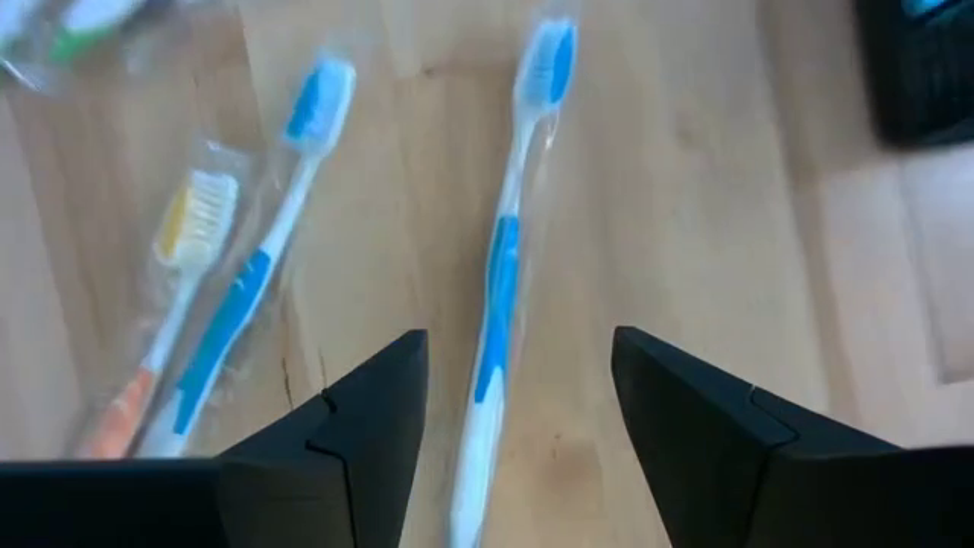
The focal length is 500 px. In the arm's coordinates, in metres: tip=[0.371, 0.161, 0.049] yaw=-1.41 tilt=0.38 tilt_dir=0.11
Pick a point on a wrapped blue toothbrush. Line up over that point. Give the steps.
Wrapped blue toothbrush: pixel (502, 297)
Going straight down, the gripper lands at: (514, 331)
Gap right in the image ≈ -0.004 m
Gap up in the image ≈ 0.011 m
Image right, in the arm's axes = (cos(yaw), sin(yaw)) = (cos(-1.41), sin(-1.41)) = (0.160, -0.987)
Image up, in the arm's axes = (-sin(yaw), cos(yaw)) = (0.987, 0.160)
Move = gap right × image right + gap up × image up = -0.004 × (0.160, -0.987) + 0.011 × (0.987, 0.160) = (0.010, 0.006) m
Target = tip + move = (0.371, 0.161) + (0.010, 0.006) = (0.381, 0.167) m
Length of the move = √(0.010² + 0.006²) = 0.012 m
Lined up before moving (within 0.02 m)? 0.012 < 0.02, so yes
